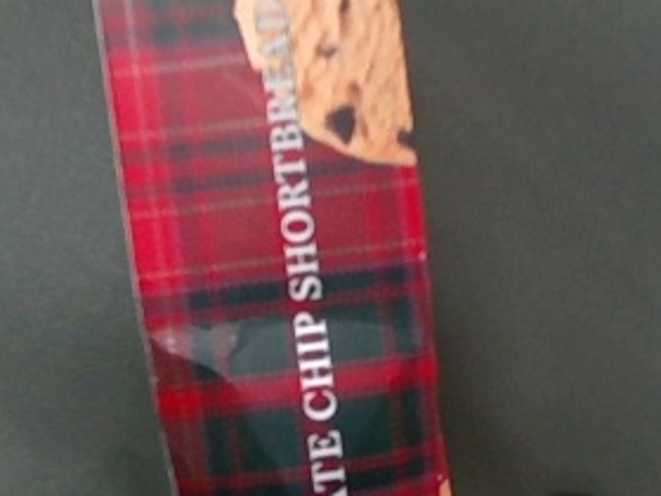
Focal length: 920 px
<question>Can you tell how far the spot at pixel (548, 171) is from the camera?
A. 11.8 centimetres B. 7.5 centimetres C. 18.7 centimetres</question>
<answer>C. 18.7 centimetres</answer>
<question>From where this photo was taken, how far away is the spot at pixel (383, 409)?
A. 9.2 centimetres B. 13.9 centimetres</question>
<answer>B. 13.9 centimetres</answer>
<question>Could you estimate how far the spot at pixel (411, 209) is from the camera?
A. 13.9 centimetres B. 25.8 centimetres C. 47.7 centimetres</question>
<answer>A. 13.9 centimetres</answer>
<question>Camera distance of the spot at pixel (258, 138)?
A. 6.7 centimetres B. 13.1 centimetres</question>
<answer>B. 13.1 centimetres</answer>
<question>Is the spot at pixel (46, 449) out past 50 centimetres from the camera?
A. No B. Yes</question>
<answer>A. No</answer>
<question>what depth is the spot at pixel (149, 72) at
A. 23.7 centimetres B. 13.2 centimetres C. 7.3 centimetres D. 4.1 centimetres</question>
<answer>B. 13.2 centimetres</answer>
